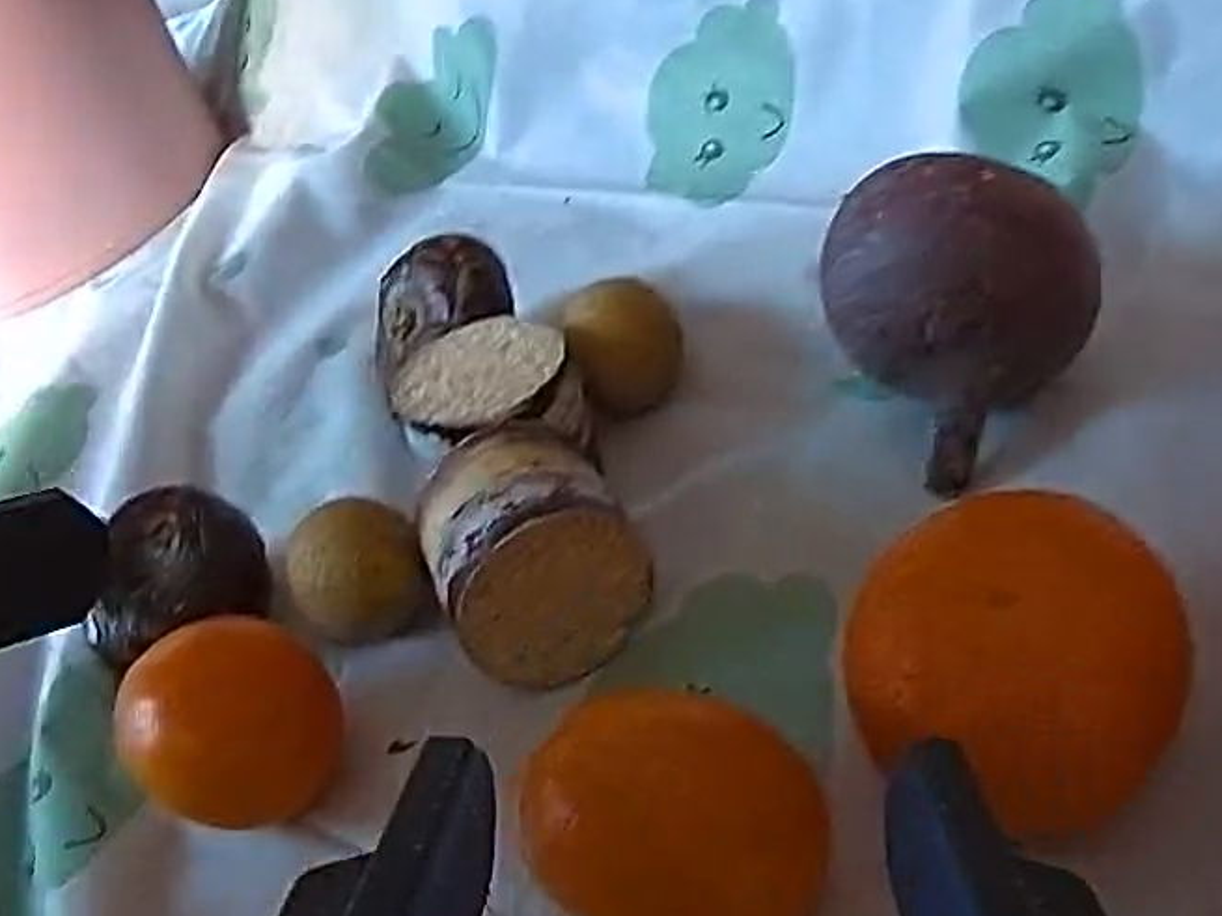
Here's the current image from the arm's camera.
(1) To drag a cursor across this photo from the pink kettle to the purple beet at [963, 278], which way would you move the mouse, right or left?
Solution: right
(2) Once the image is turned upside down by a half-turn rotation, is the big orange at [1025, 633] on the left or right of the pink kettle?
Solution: left
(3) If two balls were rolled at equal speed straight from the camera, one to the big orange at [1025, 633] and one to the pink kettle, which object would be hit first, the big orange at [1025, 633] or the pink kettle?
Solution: the big orange
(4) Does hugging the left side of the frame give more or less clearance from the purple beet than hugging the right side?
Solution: more
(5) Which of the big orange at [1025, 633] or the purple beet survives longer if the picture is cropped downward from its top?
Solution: the big orange
